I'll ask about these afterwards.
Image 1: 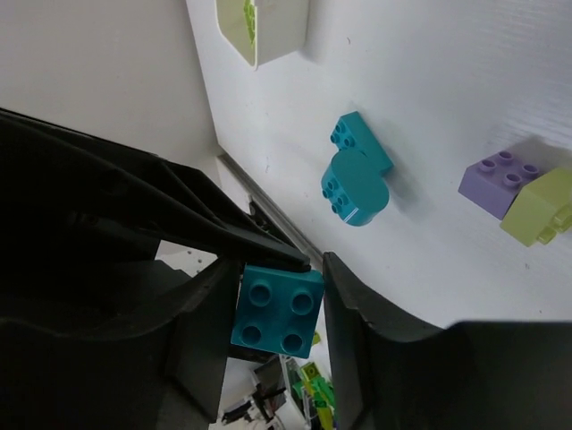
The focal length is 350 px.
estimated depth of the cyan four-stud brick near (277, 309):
13.2 centimeters.
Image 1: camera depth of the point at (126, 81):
67.3 centimeters.
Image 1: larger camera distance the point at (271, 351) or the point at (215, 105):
The point at (215, 105).
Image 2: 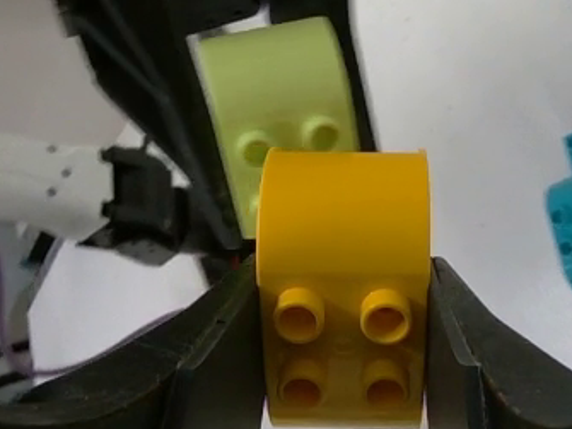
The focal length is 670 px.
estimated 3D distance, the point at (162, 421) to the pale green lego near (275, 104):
10.1 centimeters.
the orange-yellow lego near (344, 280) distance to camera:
12.2 centimeters.
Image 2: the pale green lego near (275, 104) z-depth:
16.3 centimeters.
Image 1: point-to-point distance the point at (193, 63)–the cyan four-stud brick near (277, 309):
70.6 centimeters.
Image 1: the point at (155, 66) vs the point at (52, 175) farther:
The point at (155, 66).
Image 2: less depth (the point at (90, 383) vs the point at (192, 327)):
The point at (90, 383).
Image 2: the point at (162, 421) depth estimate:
7.6 centimeters.
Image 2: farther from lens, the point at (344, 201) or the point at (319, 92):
The point at (319, 92).
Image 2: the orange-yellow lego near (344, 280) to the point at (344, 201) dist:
1.5 centimeters.
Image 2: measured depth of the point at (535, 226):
38.7 centimeters.
